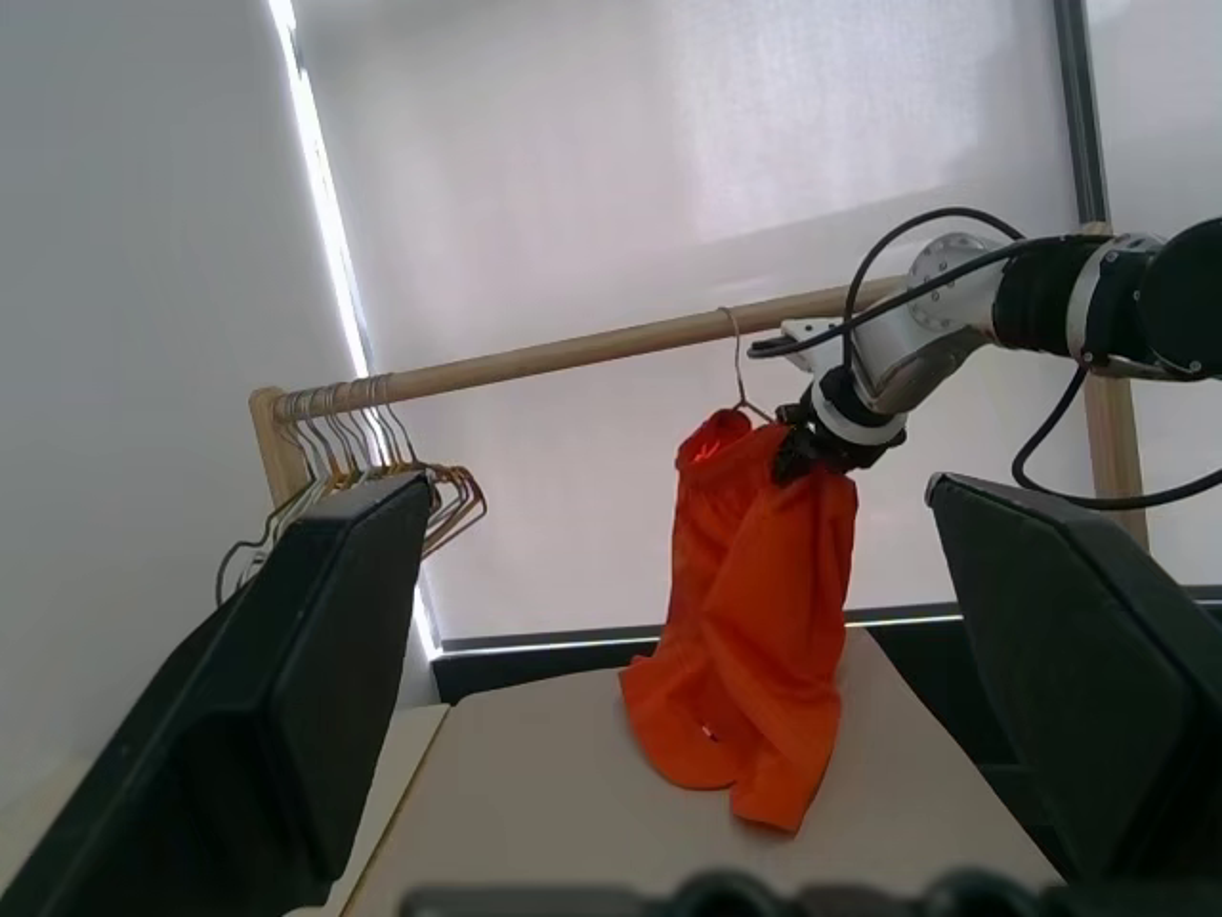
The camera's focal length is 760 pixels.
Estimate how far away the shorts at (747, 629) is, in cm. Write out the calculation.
Physical span ≈ 25.1 cm
Edge pixels: (707, 789), (787, 476)
Span in pixels = √((787 − 707)² + (789 − 476)²) = 323 px
Depth = focal length × physical span / span in pixels = 760 × 25.1 / 323 = 59.1 cm
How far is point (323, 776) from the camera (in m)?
0.069
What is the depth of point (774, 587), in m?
0.611
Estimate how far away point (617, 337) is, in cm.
75.8
